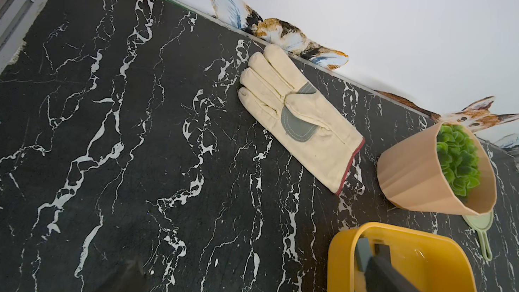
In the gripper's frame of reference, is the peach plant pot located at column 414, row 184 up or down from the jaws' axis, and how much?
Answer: down 14.0 cm
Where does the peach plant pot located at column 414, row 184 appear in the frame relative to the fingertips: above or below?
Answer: above
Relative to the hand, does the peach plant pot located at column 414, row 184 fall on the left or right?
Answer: right
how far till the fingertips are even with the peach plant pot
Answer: 23.3 cm
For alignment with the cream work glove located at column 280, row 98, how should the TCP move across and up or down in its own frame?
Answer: right 3.8 cm, down 3.8 cm
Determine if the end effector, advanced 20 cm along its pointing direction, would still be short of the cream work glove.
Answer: yep
